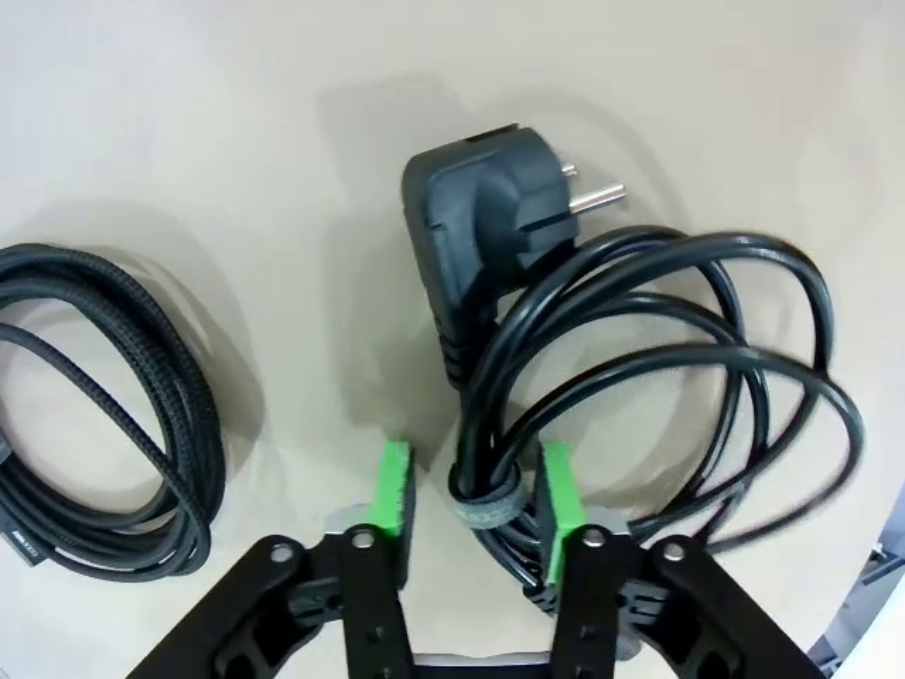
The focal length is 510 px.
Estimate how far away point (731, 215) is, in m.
0.14
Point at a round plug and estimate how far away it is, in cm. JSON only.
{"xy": [488, 212], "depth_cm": 10.2}
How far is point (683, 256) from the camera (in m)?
0.10
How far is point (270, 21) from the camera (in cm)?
10.7
